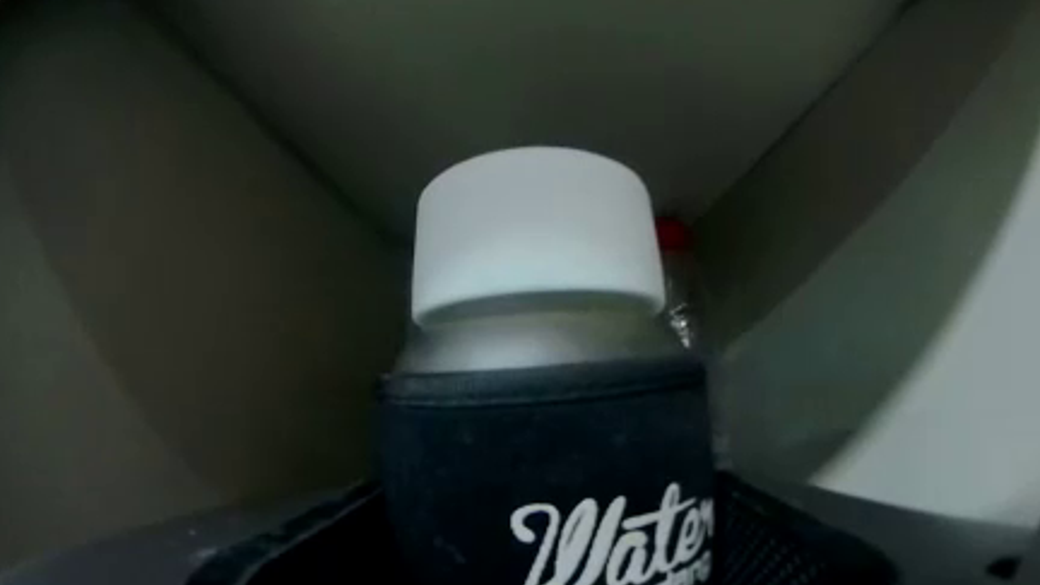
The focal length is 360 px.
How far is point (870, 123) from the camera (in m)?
0.119
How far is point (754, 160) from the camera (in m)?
0.205
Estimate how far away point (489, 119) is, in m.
0.163
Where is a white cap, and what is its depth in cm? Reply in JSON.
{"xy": [509, 222], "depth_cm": 8.6}
